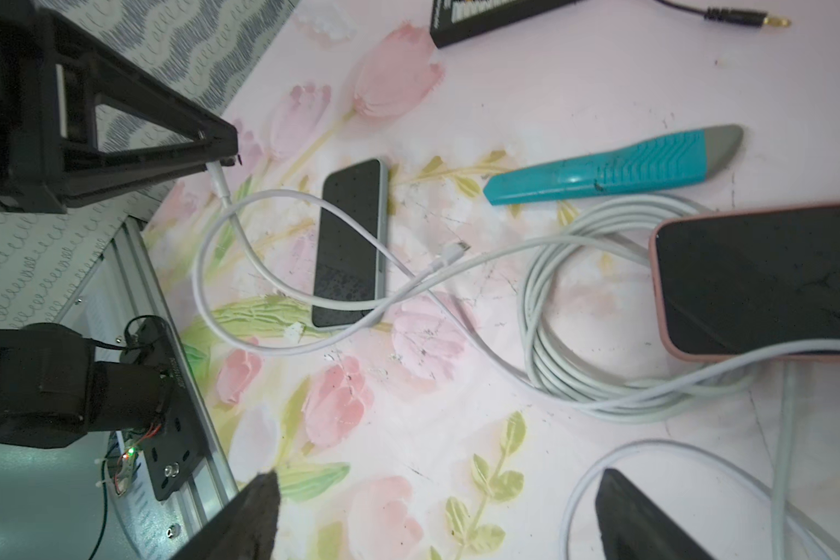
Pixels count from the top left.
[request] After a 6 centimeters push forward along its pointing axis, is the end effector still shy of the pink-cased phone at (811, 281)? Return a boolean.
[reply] True
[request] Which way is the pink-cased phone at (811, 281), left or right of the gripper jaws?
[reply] Right.
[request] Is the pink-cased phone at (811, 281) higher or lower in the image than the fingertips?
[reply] Higher.
